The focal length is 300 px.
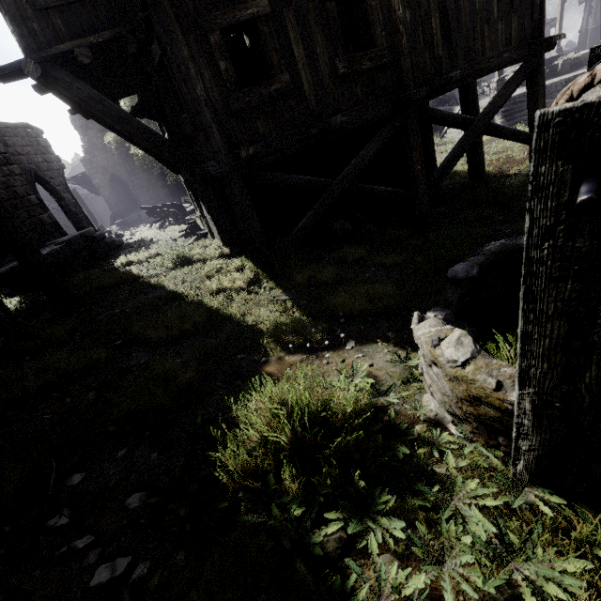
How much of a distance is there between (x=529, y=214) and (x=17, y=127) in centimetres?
2236

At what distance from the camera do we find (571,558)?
4.14ft

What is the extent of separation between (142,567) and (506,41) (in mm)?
11745

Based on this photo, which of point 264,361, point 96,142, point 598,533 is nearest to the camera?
point 598,533

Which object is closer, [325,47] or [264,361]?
[264,361]

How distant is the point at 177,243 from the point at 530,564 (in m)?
12.3

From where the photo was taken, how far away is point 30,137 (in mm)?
15922

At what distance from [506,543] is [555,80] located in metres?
26.6

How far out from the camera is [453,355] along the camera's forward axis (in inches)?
70.2

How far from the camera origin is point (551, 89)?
17281 millimetres

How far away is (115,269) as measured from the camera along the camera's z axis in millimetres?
9766

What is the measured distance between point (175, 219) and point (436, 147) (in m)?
17.1

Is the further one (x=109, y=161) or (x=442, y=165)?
(x=109, y=161)

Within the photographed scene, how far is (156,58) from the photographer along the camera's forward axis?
6.03 meters

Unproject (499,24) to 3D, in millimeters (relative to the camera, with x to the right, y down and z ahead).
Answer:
(4890, -6786, 7398)

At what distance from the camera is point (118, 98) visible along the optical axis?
10219 mm

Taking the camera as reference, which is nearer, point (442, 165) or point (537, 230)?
point (537, 230)

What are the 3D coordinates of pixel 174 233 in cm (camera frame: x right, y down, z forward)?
(-627, -333, 1491)

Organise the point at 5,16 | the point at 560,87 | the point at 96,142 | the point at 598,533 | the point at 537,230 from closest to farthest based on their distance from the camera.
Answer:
the point at 537,230, the point at 598,533, the point at 5,16, the point at 560,87, the point at 96,142

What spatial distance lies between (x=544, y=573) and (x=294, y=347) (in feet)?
8.47

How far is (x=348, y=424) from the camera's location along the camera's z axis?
7.50 feet

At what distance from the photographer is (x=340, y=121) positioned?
5.96 meters

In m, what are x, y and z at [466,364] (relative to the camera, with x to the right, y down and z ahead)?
(0.95, 0.37, 1.72)
